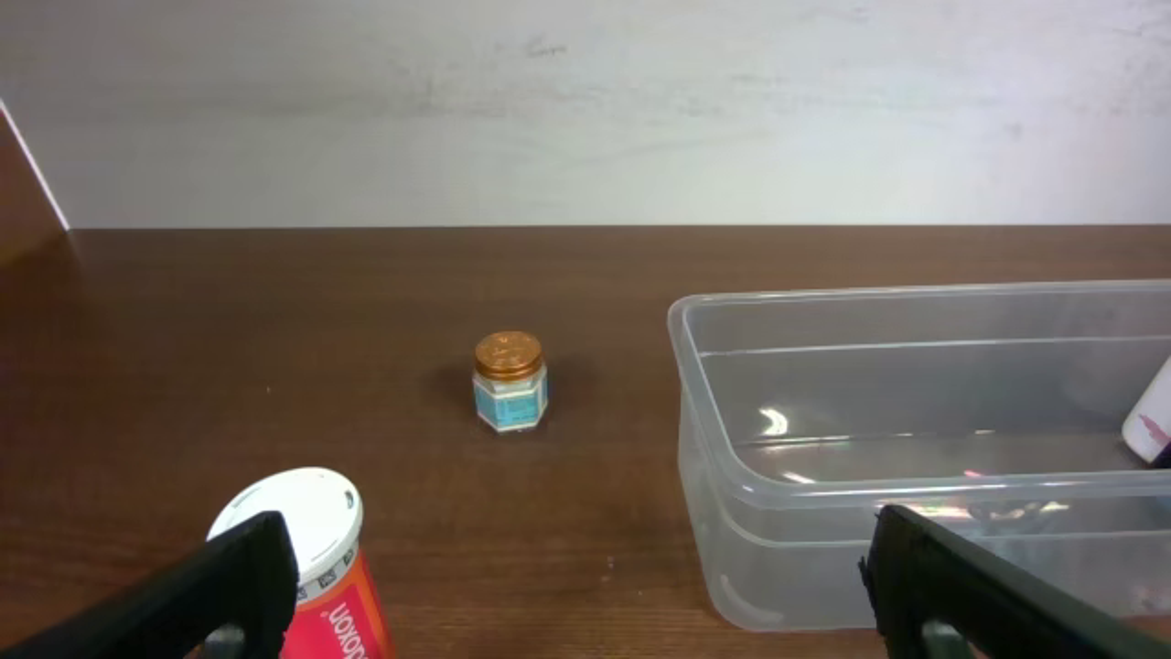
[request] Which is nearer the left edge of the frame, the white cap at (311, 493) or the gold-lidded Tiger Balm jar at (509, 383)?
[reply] the white cap
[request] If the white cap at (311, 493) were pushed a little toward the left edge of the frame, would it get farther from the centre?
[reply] yes
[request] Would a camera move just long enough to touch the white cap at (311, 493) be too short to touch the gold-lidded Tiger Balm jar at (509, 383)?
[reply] yes
